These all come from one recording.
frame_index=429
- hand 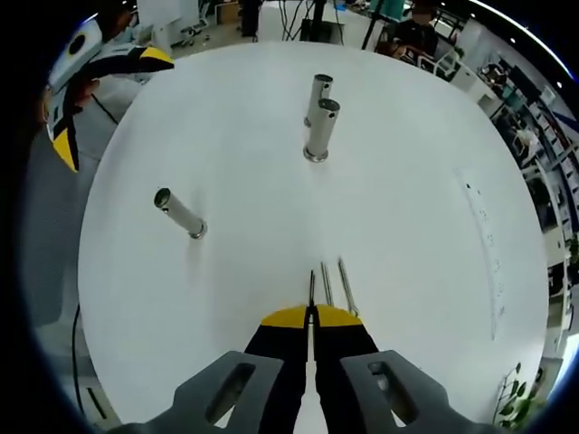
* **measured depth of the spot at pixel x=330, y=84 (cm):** 15
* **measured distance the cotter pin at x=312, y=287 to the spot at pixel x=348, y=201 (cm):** 9
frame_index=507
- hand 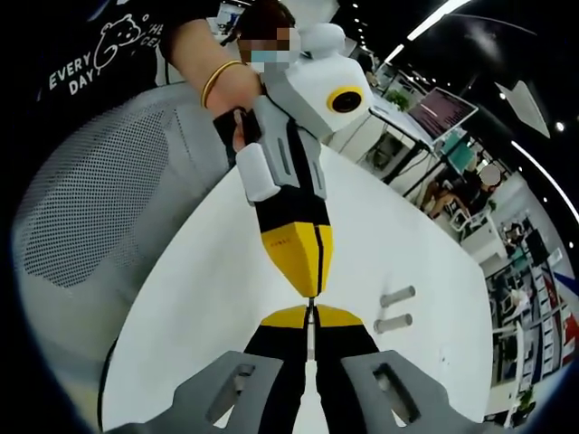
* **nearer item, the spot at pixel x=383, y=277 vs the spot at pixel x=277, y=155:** spot at pixel x=277, y=155
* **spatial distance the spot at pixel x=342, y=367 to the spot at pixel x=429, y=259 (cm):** 51
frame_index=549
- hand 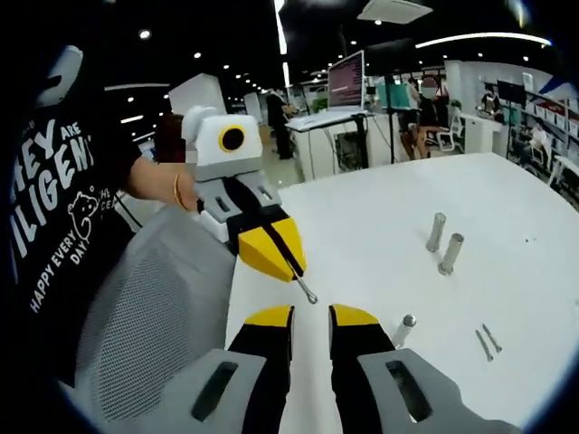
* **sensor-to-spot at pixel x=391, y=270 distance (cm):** 26
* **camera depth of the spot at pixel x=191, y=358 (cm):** 20
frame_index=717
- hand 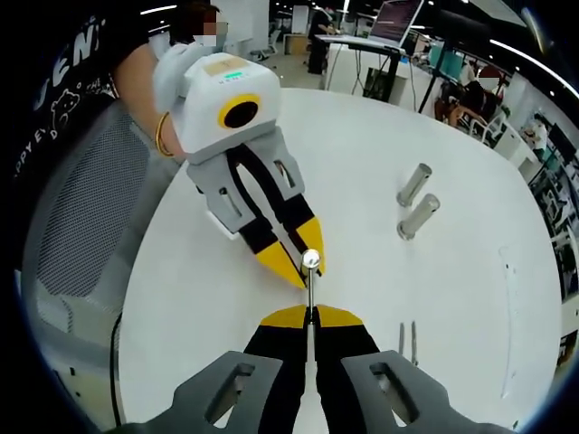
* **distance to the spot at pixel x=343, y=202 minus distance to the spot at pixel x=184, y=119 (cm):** 15
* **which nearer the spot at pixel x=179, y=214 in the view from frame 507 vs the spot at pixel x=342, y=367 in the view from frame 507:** spot at pixel x=342, y=367 in the view from frame 507
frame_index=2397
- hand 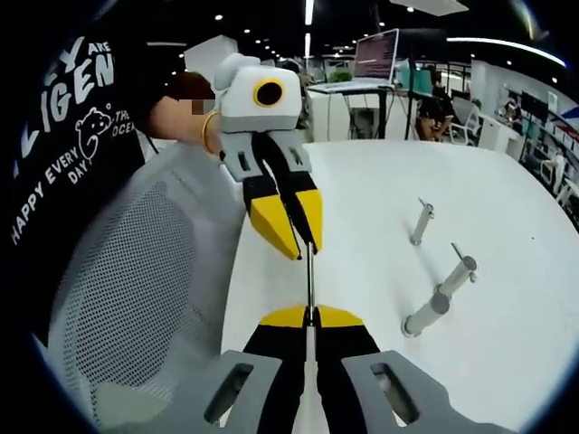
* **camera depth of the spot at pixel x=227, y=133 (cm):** 15
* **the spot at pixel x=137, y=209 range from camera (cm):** 17
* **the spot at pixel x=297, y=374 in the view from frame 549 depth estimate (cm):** 16
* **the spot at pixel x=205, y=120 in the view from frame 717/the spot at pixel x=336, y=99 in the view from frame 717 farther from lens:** spot at pixel x=336, y=99 in the view from frame 717
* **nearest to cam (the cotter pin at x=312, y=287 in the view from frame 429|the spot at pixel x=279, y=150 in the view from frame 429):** cotter pin at x=312, y=287 in the view from frame 429
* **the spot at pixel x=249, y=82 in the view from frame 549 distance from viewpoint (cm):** 399
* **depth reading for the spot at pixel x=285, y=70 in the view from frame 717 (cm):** 276
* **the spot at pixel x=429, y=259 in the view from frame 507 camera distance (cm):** 43
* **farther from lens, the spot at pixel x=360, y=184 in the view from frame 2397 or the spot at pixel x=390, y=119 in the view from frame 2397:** spot at pixel x=390, y=119 in the view from frame 2397
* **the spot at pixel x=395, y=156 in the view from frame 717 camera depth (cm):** 29
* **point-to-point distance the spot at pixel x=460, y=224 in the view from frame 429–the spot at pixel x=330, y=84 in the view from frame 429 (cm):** 23
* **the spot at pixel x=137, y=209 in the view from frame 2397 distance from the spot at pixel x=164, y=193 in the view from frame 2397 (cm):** 5
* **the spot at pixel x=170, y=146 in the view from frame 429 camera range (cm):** 18
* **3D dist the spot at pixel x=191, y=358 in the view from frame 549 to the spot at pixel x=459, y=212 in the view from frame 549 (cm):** 57
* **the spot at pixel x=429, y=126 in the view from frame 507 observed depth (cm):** 51
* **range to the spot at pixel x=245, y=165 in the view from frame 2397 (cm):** 14
